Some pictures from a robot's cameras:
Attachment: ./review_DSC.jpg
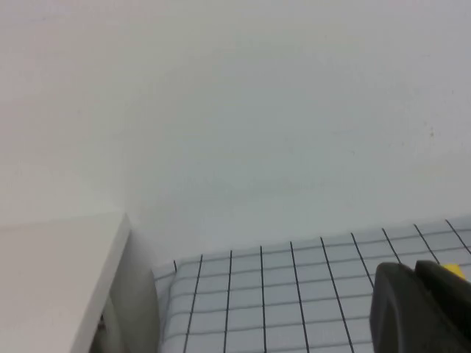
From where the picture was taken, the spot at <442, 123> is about 62.1 centimetres away.
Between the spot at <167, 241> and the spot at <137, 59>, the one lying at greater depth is the spot at <167, 241>.
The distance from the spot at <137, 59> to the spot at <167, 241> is 28.2 centimetres.
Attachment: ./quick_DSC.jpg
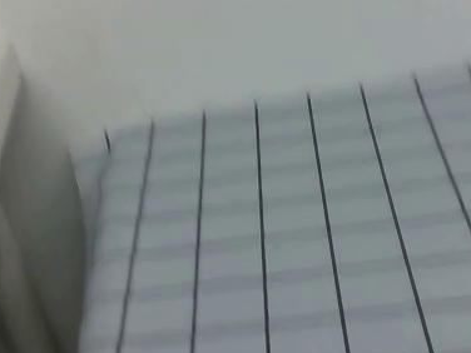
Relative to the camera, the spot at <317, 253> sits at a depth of 63.6 centimetres.
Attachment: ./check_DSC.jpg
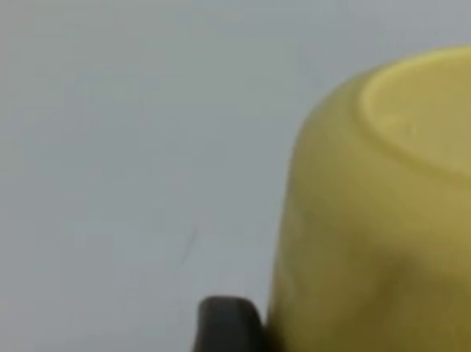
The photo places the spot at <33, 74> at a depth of 53.0 centimetres.
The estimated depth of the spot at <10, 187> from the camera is 56.2 centimetres.
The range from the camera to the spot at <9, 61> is 52.3 centimetres.
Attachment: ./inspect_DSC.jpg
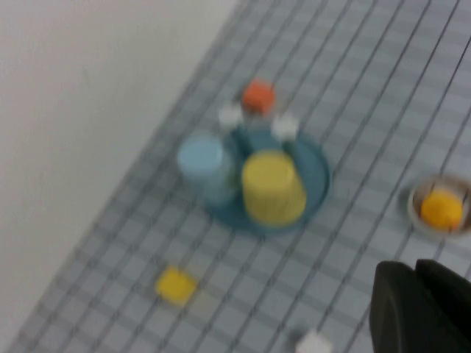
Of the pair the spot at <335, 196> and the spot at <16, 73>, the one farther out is the spot at <335, 196>.
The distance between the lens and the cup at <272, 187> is 64.2 centimetres.
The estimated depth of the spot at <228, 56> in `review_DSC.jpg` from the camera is 57.9 centimetres.
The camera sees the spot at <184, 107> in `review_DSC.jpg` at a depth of 60.9 centimetres.
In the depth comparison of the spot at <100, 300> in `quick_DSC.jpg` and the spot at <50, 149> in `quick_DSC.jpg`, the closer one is the spot at <100, 300> in `quick_DSC.jpg`.
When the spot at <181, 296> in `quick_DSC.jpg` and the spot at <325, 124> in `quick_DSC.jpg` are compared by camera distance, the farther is the spot at <325, 124> in `quick_DSC.jpg`.
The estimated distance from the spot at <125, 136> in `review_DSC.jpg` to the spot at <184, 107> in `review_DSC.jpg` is 9.6 centimetres.
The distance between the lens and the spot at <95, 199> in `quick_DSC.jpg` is 75.6 centimetres.
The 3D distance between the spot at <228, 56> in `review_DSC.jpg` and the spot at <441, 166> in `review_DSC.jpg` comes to 34.3 centimetres.
